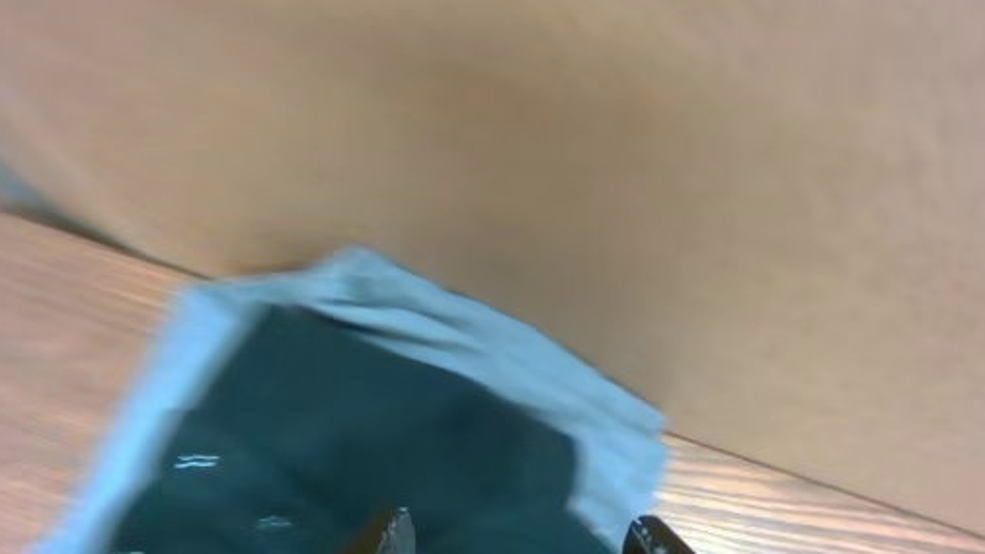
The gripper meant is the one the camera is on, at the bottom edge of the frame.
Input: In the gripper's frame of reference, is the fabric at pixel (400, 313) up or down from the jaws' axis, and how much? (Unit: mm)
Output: Move 67 millimeters down.
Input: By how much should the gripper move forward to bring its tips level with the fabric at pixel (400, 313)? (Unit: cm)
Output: 21.6 centimeters.
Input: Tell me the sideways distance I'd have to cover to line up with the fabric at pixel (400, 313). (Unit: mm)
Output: Around 61 millimeters to the left.
